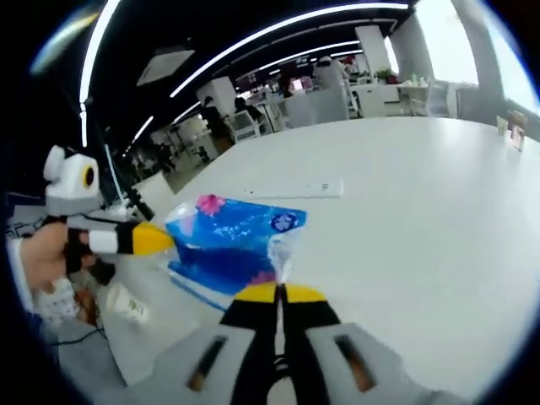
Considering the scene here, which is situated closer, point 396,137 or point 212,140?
point 396,137

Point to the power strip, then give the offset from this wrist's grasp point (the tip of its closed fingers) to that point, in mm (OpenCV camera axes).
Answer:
[295,190], offset (31, -89, 289)

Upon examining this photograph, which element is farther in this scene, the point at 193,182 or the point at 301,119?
the point at 301,119

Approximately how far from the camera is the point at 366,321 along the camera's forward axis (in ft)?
0.49

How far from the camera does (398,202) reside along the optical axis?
26.9cm

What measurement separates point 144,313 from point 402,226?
0.53m

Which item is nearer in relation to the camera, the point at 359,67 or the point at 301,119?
the point at 301,119

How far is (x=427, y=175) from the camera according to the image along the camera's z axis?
284 mm

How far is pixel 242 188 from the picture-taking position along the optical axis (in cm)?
52.5

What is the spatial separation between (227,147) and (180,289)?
3.62 m

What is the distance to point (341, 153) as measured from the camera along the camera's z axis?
0.49 m

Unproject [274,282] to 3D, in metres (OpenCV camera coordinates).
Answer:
(-0.002, 0.054, 0.115)

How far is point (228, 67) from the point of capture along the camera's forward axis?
425.5cm

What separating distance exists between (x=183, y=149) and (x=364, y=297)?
6.10 m

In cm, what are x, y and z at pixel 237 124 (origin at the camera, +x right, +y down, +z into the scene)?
(-67.2, -133.5, 267.5)

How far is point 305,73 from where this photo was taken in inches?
96.86

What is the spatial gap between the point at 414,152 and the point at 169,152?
608.7cm

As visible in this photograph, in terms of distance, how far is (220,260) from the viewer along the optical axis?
0.14 meters
